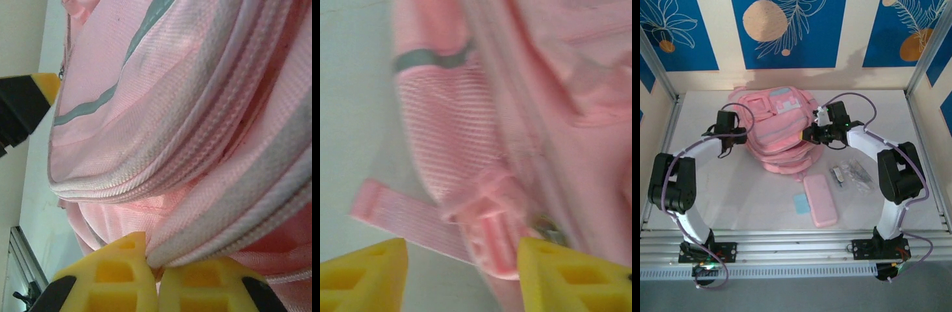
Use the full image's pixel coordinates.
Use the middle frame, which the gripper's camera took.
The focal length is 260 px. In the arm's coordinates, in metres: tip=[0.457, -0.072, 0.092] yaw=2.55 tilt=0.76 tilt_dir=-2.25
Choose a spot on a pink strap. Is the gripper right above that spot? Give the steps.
Pink strap: pixel (406, 218)
Going straight down, the gripper lands at: (453, 245)
Gap right in the picture ≈ -0.031 m
Gap up in the picture ≈ 0.017 m
Picture right, in the arm's axes = (cos(yaw), sin(yaw)) = (cos(2.55), sin(2.55)) = (-0.830, 0.558)
Picture up, in the arm's axes = (-sin(yaw), cos(yaw)) = (-0.558, -0.830)
Move = gap right × picture right + gap up × picture up = -0.031 × (-0.830, 0.558) + 0.017 × (-0.558, -0.830) = (0.016, -0.031) m
Goal = tip + move = (0.457, -0.072) + (0.016, -0.031) = (0.473, -0.103) m
Distance to move = √(0.016² + (-0.031)²) = 0.035 m
Lined up (within 0.02 m)? 0.035 ≥ 0.02, so no
